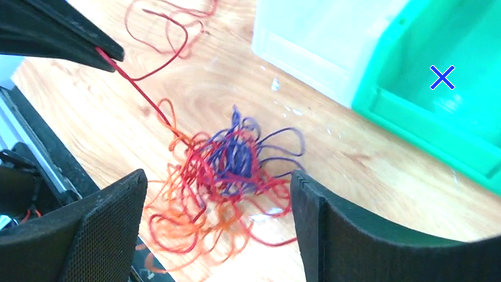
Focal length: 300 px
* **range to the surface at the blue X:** 26.1 centimeters
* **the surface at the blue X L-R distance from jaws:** 19.0 centimeters to the right
